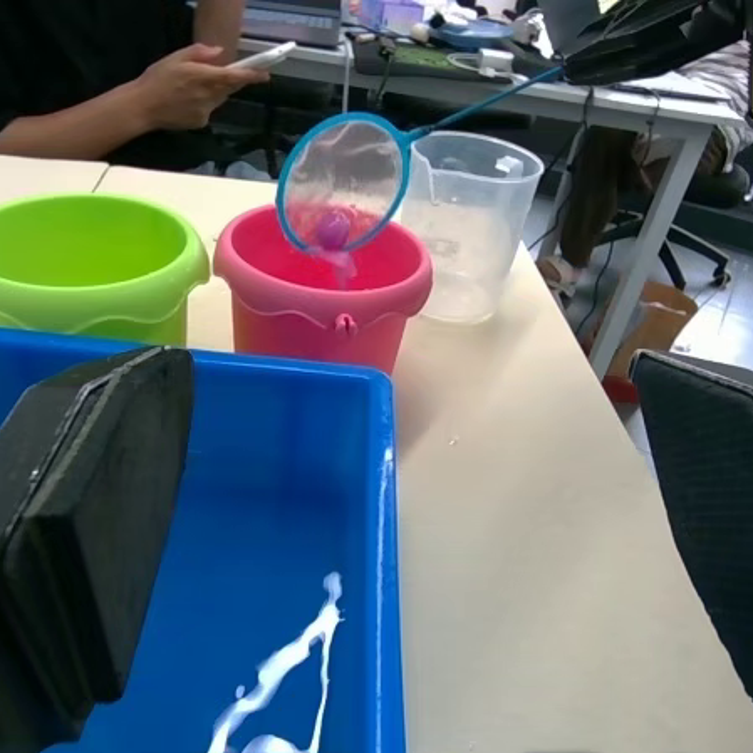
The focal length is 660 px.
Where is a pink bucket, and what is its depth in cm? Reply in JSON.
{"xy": [292, 309], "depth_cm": 29.9}
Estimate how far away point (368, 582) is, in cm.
20.7
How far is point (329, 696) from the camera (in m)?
0.236
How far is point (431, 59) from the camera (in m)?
1.098
